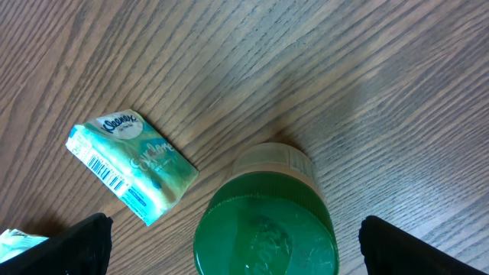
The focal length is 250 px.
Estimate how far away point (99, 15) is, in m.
0.183
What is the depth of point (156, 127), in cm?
19.6
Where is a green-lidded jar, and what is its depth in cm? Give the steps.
Location: (265, 233)
Edges: (207, 208), (326, 208)
Apparent size = 326 - 207 = 119 px
Physical size ~ 5.2 cm
Distance = focal length * physical size / apparent size = 250 * 5.2 / 119 = 10.9 cm
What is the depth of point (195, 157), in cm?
19.6
